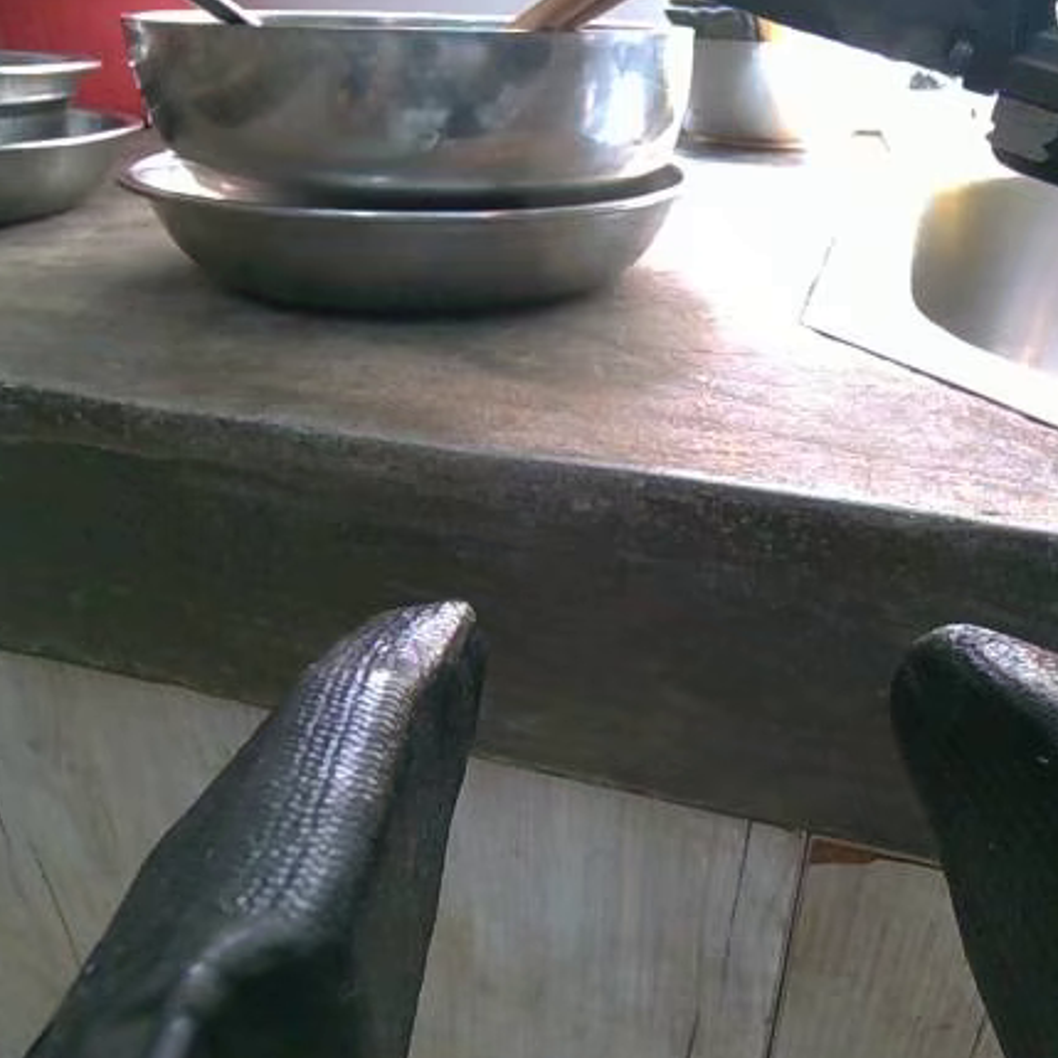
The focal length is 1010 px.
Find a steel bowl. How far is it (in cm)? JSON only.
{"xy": [348, 104], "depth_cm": 23.6}
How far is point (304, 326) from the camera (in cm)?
25.8
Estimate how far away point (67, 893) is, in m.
0.361
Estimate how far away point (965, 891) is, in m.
0.086
